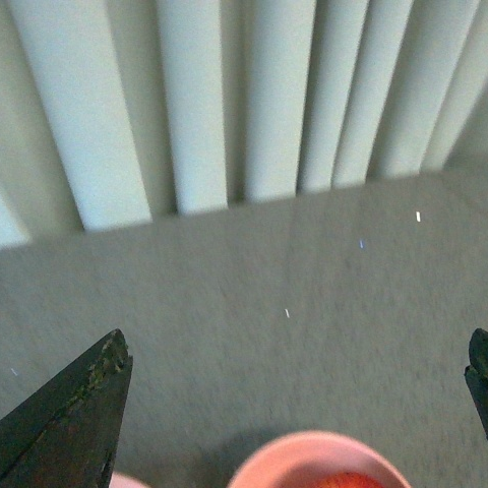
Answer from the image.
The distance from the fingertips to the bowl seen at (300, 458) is 221 millimeters.
